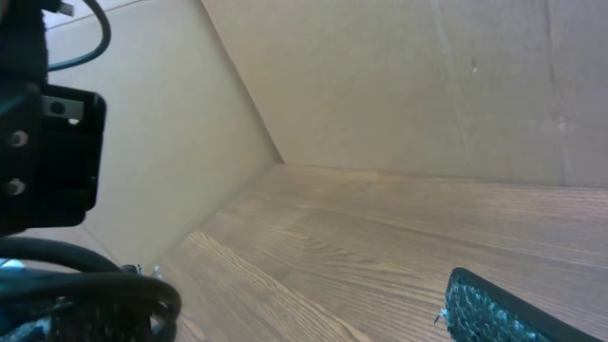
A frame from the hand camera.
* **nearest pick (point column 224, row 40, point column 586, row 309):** Point column 586, row 309
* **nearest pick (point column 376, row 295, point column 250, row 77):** Point column 376, row 295
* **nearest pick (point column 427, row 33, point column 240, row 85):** Point column 427, row 33
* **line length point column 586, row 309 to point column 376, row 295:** 249mm
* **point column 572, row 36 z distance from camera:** 387mm
